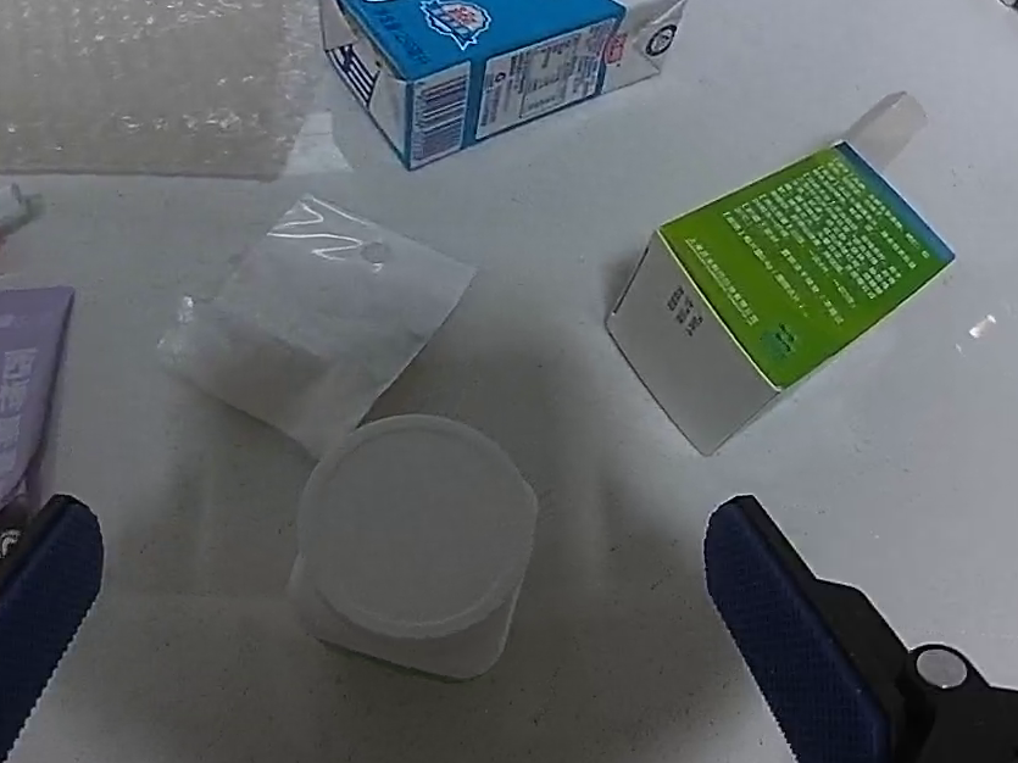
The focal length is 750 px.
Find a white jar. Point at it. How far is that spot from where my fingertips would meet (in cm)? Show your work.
Where the fingertips would meet: pixel (417, 507), depth ≈ 12.9 cm
White jar: pixel (415, 519), depth ≈ 11.2 cm
Forward = object depth - fingertip depth = 11.2 - 12.9 = -1.7 cm
Right of the fingertips ≈ 0.0 cm
Down from the fingertips ≈ -0.3 cm
Straight-line distance = sqrt(forward^2 + right^2 + down^2) = sqrt((-1.7)^2 + 0.0^2 + (-0.3)^2) = 1.7 cm
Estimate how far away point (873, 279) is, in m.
0.156
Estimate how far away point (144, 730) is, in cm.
14.8
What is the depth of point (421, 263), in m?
0.214
